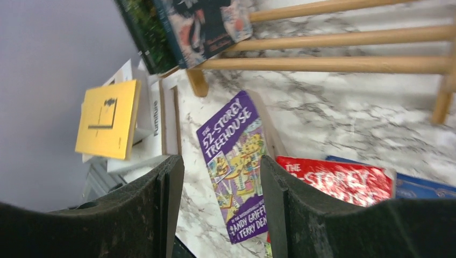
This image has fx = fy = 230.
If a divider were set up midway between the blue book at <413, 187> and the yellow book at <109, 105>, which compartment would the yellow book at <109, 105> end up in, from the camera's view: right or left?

left

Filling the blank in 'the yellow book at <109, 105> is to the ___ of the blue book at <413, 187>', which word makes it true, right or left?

left

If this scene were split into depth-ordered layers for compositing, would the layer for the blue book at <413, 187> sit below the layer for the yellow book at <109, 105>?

no

